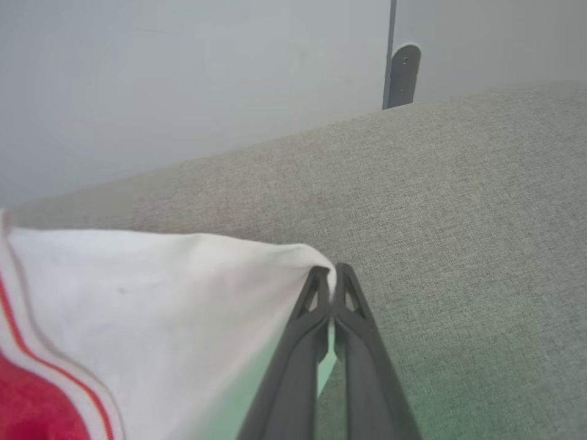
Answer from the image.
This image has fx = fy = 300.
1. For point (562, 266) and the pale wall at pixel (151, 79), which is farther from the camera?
the pale wall at pixel (151, 79)
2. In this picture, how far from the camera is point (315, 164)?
25.0 cm
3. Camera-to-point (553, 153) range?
21.8 cm
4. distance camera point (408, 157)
23.8 cm
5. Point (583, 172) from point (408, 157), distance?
13.2 cm
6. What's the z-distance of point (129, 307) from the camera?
20.4 cm
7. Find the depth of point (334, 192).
23.0 cm
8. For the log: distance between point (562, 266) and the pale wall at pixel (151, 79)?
39.9 cm
